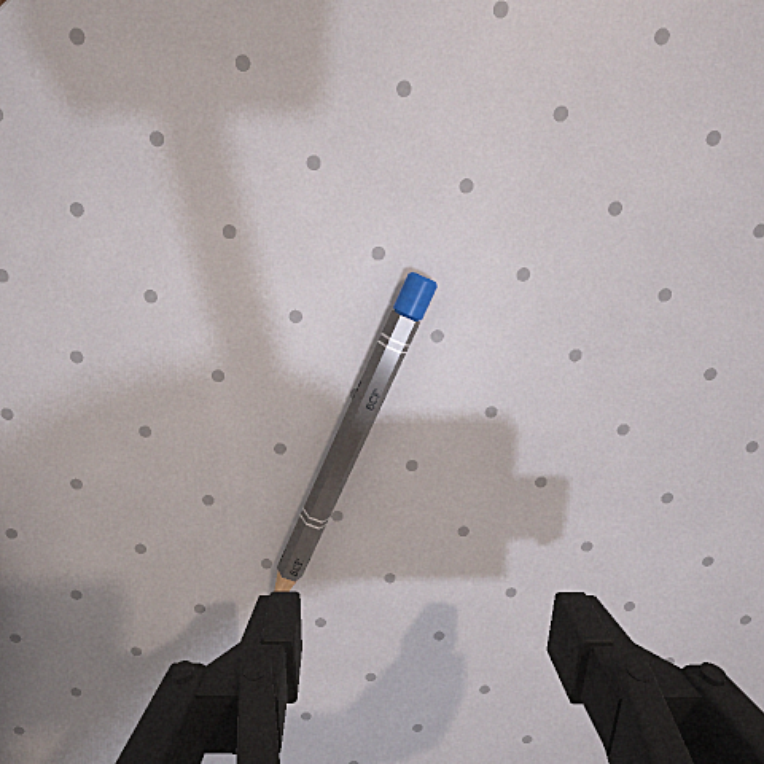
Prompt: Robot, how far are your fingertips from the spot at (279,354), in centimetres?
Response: 8.6cm

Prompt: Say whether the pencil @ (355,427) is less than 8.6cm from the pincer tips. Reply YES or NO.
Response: YES

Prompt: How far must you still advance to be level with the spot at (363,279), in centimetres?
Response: 4.9cm

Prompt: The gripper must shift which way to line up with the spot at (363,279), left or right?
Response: left

